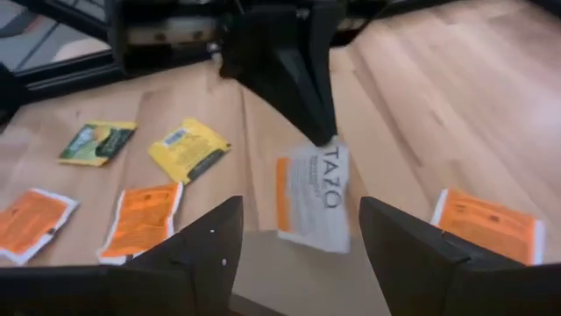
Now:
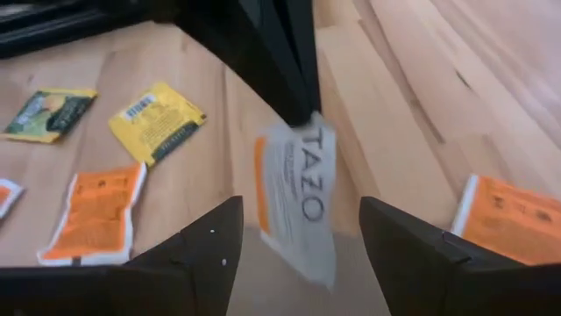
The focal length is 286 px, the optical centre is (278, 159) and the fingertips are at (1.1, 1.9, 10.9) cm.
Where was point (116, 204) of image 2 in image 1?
[160, 214]
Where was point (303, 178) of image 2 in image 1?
[325, 179]
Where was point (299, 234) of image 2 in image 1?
[321, 222]
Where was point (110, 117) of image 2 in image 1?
[149, 145]
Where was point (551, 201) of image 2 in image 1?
[501, 207]
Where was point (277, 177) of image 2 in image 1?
[302, 183]
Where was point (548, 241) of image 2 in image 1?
[500, 237]
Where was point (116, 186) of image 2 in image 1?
[160, 199]
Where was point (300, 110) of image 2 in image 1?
[322, 134]
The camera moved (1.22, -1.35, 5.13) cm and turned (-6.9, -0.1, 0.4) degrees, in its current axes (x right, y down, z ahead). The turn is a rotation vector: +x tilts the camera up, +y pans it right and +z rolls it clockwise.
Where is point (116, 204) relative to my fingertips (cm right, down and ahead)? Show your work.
Match in image 1: (160, 214)
Lens distortion: small
Without the rotation = (160, 214) rotated by (6.9, 0.1, -0.4) degrees = (163, 180)
Disparity in x = 163 - 116 = 47 px
Pixels from centre = 163 - 278 = -115 px
Depth = (focal length * move right - pixels from centre * move ahead) / disparity = (286 * 1.22 - (-115) * 5.13) / 47 = (348.92 - (-589.95)) / 47 = 938.87 / 47 = 20.0 cm
Right of the camera = (x - centre x) * depth / focal length = (116 - 278) * 20.0 / 286 = -11.3 cm
Down from the camera = (y - centre y) * depth / focal length = (204 - 159) * 20.0 / 286 = 3.1 cm
Offset = (right, down, depth) - fingertips = (-11.3, 3.1, 20.0) - (1.1, 1.9, 10.9) = (-12.4, 1.2, 9.1) cm
Would closing now pinch that exact spot? no
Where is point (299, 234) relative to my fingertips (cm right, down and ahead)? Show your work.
Match in image 1: (321, 222)
Lens distortion: small
Without the rotation = (321, 222) rotated by (6.9, 0.1, -0.4) degrees = (321, 186)
Disparity in y = 186 - 234 = -48 px
Pixels from centre = 186 - 159 = 27 px
Depth = (focal length * move down - pixels from centre * move ahead) / disparity = (286 * (-1.35) - 27 * 5.13) / (-48) = (-386.1 - 138.51) / (-48) = -524.61 / (-48) = 10.9 cm
Right of the camera = (x - centre x) * depth / focal length = (299 - 278) * 10.9 / 286 = 0.8 cm
Down from the camera = (y - centre y) * depth / focal length = (234 - 159) * 10.9 / 286 = 2.9 cm
Offset = (right, down, depth) - fingertips = (0.8, 2.9, 10.9) - (1.1, 1.9, 10.9) = (-0.3, 1.0, 0.0) cm
Would closing now pinch that exact spot? yes
